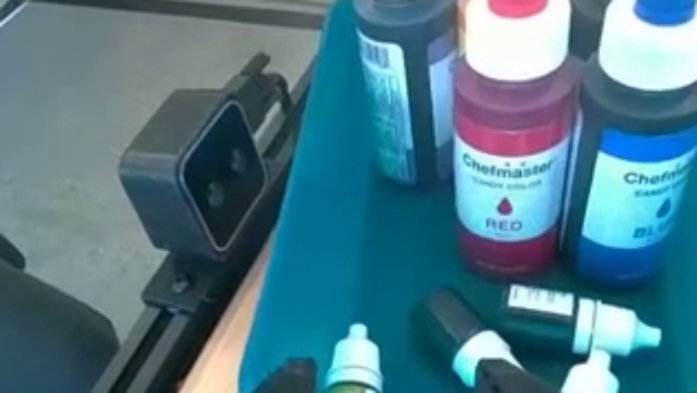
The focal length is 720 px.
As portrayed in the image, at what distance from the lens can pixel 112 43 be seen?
2.067m

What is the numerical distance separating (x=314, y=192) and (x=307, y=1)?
1.953m

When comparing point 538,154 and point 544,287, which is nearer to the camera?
point 538,154

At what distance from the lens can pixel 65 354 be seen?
671 millimetres

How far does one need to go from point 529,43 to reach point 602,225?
0.211 feet

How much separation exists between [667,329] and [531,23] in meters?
0.111

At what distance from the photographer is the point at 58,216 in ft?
5.177

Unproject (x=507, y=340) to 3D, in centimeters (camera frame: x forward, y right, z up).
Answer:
(22.3, 5.0, -4.6)

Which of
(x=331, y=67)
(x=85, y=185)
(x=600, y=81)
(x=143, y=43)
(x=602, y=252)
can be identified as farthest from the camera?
(x=143, y=43)

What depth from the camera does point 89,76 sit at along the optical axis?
195.3 centimetres

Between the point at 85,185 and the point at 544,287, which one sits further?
the point at 85,185

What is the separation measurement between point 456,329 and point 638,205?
65 millimetres

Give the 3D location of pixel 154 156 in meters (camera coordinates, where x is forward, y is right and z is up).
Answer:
(0.239, -0.064, 0.013)

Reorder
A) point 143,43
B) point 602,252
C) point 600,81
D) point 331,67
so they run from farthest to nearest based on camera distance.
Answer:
1. point 143,43
2. point 331,67
3. point 602,252
4. point 600,81

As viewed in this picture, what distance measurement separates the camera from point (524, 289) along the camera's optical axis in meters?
0.223

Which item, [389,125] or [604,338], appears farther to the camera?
[389,125]

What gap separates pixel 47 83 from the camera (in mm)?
1963

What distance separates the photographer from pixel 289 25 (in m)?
2.008

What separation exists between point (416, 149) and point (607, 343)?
0.099m

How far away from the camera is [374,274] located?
0.855 ft

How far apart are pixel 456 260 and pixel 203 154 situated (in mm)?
98

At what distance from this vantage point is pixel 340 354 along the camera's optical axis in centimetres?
22.0

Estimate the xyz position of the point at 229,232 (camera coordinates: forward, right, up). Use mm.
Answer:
(262, -44, -13)
